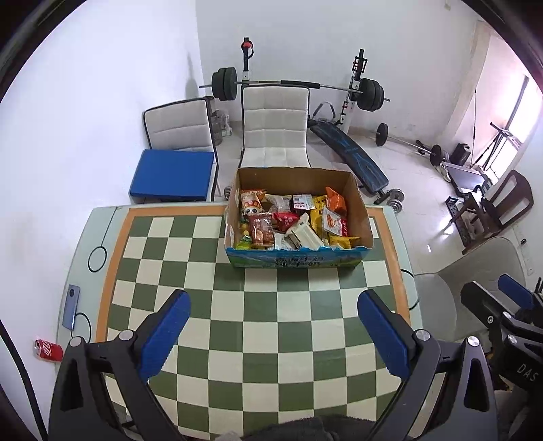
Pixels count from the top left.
<question>What depth would a depth sensor at the camera report for the green-and-cream checkered table at (257, 311)? A rough figure will do.</question>
<answer>Approx. 0.45 m.</answer>
<question>How much distance separates the camera from the cardboard box at (360, 202)? A rough figure will do.</question>
<answer>Approx. 0.49 m.</answer>
<question>What depth would a depth sensor at the camera report for the point at (283, 350)? A rough figure will do.</question>
<answer>Approx. 0.40 m.</answer>
<question>Out of the point at (208, 252) and the point at (354, 119), which one is the farther away?</question>
<answer>The point at (354, 119).</answer>
